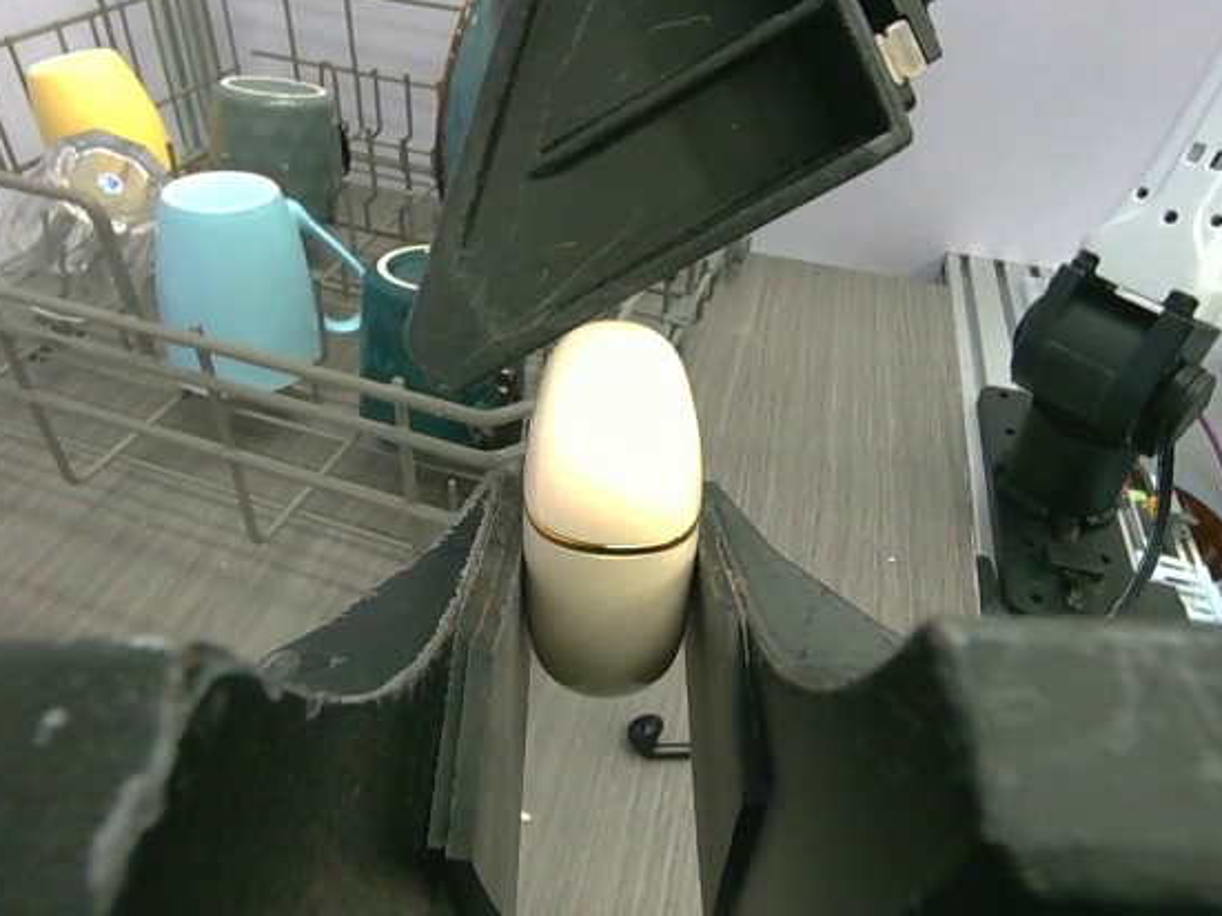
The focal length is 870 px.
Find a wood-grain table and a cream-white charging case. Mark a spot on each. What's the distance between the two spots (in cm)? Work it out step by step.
Wood-grain table: pixel (848, 429), depth ~ 55.9 cm
Cream-white charging case: pixel (613, 484), depth ~ 10.1 cm
Difference across the image ~ 14.4 cm
Depth difference = 55.9 - 10.1 = 45.8 cm
Straight-line distance = sqrt(difference across the image**2 + depth difference**2) = sqrt(14.4**2 + 45.8**2) = 48.0 cm
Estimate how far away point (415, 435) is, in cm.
36.2
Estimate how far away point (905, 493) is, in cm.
51.4
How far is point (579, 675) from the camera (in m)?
0.111
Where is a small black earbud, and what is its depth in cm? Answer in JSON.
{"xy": [650, 744], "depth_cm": 36.7}
